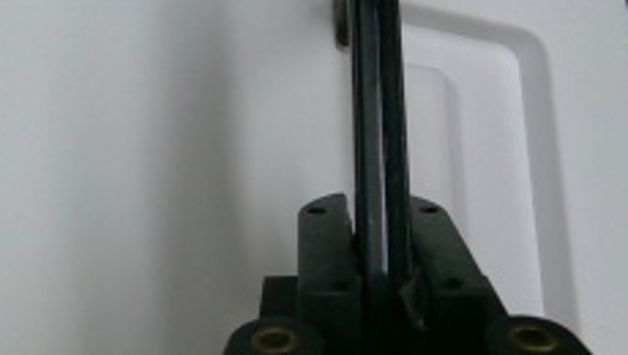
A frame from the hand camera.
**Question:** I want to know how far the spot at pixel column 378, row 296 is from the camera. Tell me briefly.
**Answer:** It's roughly 83mm from the lens.

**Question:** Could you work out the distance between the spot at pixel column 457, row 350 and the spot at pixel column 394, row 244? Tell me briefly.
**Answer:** Best guess: 18mm.

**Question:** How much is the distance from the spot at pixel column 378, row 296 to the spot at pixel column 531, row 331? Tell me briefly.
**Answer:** It's about 21mm.

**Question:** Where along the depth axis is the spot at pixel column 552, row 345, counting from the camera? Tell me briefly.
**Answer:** 69mm from the camera.

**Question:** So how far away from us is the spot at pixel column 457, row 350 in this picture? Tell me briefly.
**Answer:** Around 75mm.

